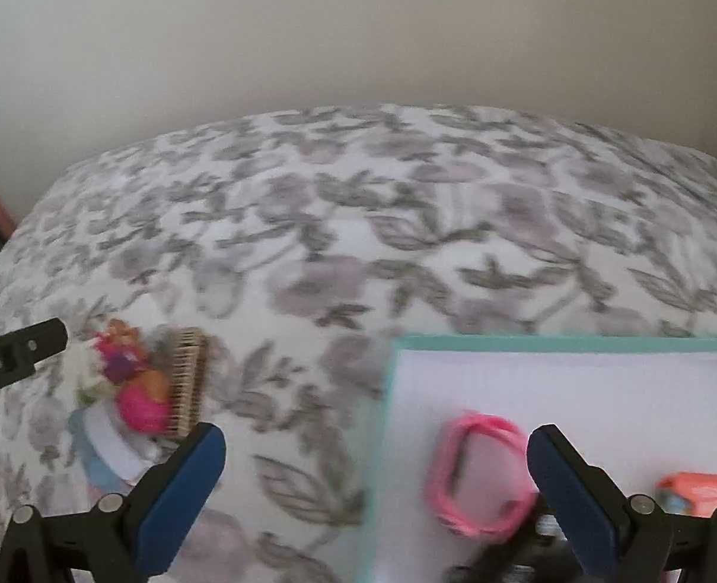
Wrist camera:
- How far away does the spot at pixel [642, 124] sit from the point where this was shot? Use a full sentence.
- The spot at pixel [642, 124] sits 13.6 inches from the camera.
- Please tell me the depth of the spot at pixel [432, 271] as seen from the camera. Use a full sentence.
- From where the picture was taken, the spot at pixel [432, 271] is about 9.9 inches away.
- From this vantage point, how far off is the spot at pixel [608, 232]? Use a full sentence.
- The camera is separated from the spot at pixel [608, 232] by 9.8 inches.
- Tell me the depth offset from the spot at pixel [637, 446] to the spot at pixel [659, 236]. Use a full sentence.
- The distance from the camera to the spot at pixel [659, 236] exceeds that to the spot at pixel [637, 446] by 3.4 inches.
